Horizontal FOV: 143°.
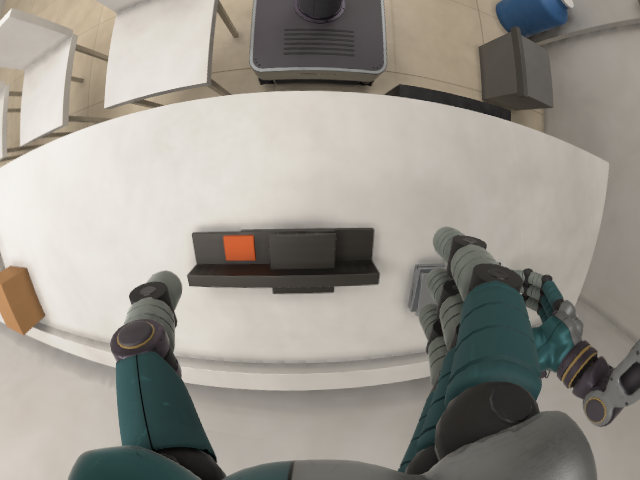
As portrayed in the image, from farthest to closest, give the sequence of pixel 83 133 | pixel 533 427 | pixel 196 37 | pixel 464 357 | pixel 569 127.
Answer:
pixel 569 127 > pixel 196 37 > pixel 83 133 > pixel 464 357 > pixel 533 427

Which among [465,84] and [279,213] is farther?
[465,84]

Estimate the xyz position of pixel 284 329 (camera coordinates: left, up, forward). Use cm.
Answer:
(8.3, -20.8, 56.8)

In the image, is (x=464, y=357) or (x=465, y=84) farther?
(x=465, y=84)

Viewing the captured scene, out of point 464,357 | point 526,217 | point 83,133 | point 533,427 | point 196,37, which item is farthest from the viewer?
point 196,37

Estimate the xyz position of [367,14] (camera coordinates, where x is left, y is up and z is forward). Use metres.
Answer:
(-0.190, 0.902, 0.733)

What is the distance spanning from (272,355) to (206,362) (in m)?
0.18

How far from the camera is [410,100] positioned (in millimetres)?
420

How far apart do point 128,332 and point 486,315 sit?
0.536ft

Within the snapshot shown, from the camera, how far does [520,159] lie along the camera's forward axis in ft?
1.53

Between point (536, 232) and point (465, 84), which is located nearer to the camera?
point (536, 232)

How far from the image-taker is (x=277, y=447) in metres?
0.48

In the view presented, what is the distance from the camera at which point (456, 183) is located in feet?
1.57

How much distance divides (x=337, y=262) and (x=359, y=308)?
139mm

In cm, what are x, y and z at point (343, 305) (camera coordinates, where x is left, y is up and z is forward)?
(-5.2, -14.6, 55.5)

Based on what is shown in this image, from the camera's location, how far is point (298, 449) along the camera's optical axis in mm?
478

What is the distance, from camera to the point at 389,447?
47.2cm

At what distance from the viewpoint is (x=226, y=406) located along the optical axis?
0.59 m

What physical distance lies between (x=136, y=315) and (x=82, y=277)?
0.67m

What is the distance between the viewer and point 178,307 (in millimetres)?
535

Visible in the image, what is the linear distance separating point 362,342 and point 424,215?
340 mm

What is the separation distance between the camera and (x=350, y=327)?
1.896 feet

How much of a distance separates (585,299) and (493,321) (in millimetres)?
1752
